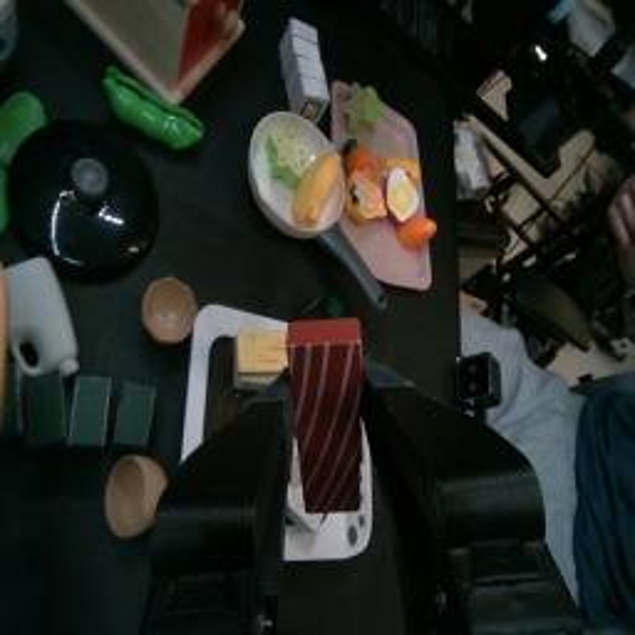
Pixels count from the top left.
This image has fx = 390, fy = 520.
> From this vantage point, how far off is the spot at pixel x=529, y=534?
7.2 centimetres
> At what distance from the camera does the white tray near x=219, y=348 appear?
32.1 centimetres
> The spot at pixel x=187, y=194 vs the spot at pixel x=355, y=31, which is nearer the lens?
The spot at pixel x=187, y=194
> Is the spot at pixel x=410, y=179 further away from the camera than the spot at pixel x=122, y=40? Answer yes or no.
Yes
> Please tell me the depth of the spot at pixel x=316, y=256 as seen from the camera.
41.9 centimetres
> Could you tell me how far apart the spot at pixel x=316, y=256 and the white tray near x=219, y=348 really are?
14.4 centimetres
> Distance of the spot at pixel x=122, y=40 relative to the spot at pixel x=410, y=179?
34.6 centimetres
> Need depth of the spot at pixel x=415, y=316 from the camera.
47.0 centimetres
